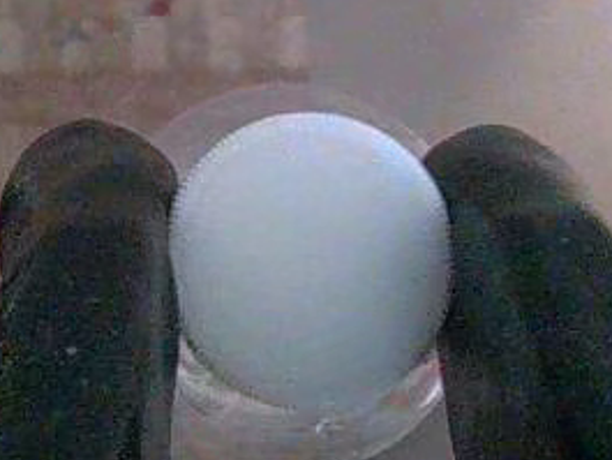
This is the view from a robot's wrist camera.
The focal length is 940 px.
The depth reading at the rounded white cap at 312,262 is 8.7 cm.
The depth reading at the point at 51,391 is 6.2 cm.
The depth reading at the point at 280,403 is 8.8 cm.
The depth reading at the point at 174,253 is 8.8 cm.
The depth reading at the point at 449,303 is 8.9 cm.
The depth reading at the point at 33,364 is 6.4 cm.
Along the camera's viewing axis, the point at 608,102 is 66.1 cm out.
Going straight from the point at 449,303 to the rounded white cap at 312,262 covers 1.3 cm.
